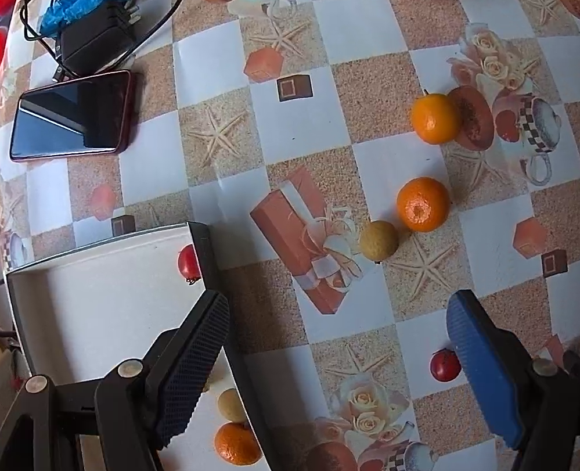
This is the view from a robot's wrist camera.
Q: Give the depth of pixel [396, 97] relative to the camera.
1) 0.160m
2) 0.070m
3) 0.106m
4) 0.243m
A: 4
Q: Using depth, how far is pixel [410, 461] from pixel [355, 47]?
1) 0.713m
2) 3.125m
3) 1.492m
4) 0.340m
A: 4
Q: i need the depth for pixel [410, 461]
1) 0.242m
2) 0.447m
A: 1
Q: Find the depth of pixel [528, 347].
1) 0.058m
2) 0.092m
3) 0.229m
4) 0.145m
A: 3
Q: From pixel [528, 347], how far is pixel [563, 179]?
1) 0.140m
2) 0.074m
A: 1
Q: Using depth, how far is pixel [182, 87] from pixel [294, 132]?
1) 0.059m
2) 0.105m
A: 2
